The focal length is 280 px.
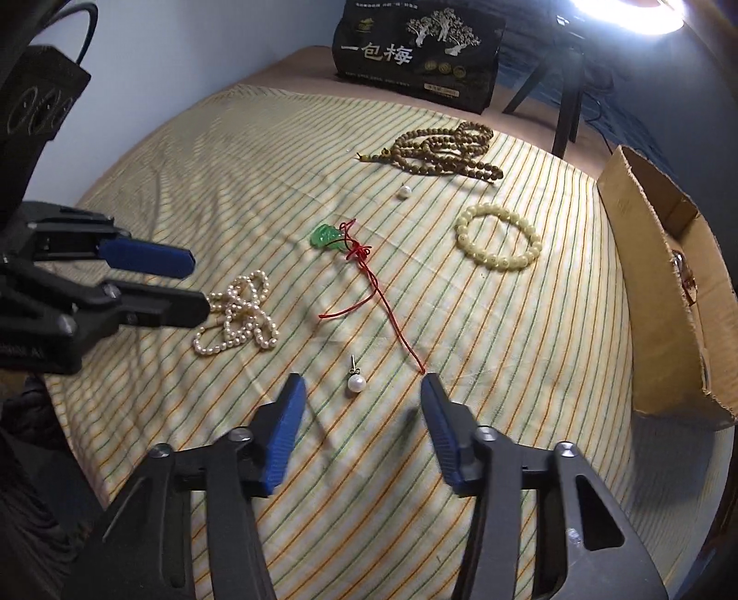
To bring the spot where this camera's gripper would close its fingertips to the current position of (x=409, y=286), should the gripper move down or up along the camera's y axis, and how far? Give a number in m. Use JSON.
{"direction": "up", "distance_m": 0.048}

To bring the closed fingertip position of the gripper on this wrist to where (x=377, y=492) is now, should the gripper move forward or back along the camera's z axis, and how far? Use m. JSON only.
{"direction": "back", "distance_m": 0.021}

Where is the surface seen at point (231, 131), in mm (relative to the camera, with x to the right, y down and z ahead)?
(-153, -203, 258)

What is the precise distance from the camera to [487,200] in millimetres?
192

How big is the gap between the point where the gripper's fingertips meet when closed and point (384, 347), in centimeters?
2.3

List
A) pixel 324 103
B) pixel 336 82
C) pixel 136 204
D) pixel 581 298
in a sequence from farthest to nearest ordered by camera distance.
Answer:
pixel 336 82
pixel 324 103
pixel 136 204
pixel 581 298

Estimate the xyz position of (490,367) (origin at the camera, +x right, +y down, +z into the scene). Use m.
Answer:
(0.066, 0.031, 0.134)

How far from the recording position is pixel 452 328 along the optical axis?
0.144m

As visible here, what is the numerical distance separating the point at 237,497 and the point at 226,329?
0.110m

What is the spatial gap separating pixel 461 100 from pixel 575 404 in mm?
356

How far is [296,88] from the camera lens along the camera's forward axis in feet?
1.051

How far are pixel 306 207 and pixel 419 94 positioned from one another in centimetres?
26.6

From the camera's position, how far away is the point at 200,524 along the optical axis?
9.6 cm

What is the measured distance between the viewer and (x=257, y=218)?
18.8 centimetres

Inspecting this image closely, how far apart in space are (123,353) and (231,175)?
0.572 feet

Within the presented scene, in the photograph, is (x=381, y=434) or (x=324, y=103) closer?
(x=381, y=434)

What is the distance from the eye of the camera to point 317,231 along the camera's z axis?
0.177 meters

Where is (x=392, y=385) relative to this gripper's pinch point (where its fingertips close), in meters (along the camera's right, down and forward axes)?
(0.013, 0.001, 0.003)

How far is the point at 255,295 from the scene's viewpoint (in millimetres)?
155

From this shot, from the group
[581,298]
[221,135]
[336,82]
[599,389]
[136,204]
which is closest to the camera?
[599,389]

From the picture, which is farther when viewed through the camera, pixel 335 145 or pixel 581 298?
pixel 335 145

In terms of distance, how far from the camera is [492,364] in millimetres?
134

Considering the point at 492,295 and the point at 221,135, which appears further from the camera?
the point at 221,135

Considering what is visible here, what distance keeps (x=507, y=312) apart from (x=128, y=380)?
0.786 feet

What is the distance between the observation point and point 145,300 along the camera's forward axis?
9.2 cm

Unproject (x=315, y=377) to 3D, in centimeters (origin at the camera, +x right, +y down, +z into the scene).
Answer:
(-2.3, 3.5, 13.5)

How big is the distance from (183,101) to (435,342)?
1.822 ft
